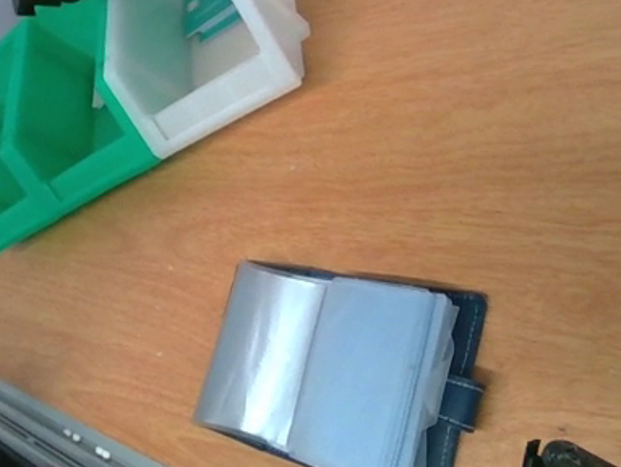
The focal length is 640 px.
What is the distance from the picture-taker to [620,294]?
0.905ft

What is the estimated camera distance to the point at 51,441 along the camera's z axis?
463 millimetres

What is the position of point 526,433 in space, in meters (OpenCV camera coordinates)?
(0.090, 0.084, 0.278)

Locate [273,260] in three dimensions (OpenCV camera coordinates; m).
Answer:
(-0.023, 0.016, 0.389)

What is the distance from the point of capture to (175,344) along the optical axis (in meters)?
0.414

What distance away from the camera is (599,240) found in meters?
0.287

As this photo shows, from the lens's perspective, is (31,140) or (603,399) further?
(31,140)

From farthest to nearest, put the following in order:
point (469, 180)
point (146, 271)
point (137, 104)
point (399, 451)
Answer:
point (146, 271) > point (137, 104) > point (469, 180) > point (399, 451)

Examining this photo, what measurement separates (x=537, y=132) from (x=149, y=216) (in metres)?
0.277

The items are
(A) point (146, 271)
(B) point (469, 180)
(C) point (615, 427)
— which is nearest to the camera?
(C) point (615, 427)

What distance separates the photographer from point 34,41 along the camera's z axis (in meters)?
0.521

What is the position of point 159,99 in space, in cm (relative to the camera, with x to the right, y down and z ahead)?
(-10.7, -9.4, 44.3)

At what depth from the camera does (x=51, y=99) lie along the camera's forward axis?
1.696ft

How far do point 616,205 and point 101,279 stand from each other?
0.355 metres

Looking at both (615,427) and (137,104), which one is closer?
(615,427)

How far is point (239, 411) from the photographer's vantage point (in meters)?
0.348

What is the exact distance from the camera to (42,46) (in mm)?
527

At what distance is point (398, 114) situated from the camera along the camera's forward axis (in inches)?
14.47

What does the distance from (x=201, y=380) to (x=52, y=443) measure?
0.162 metres

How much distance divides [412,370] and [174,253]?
208 millimetres

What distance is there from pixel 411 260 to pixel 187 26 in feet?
0.925

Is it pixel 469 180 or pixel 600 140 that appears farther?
pixel 469 180

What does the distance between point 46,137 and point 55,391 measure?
0.205m
